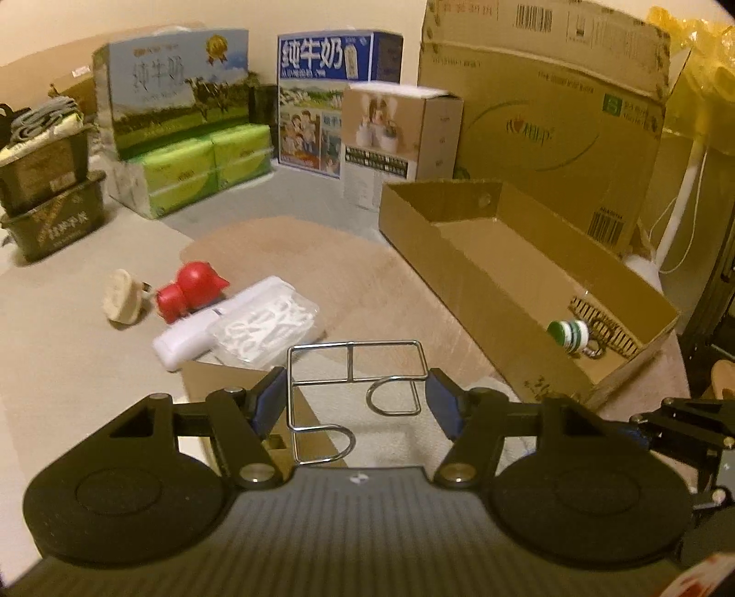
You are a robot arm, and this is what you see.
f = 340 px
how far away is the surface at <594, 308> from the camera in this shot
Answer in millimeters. About 303 mm from the camera.
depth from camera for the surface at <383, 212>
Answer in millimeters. Approximately 418 mm.
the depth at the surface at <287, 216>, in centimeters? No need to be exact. Around 47 cm.
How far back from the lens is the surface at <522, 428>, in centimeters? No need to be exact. It's 8 cm away.
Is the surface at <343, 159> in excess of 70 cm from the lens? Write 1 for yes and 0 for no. 0
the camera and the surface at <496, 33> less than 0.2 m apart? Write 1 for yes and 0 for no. 0
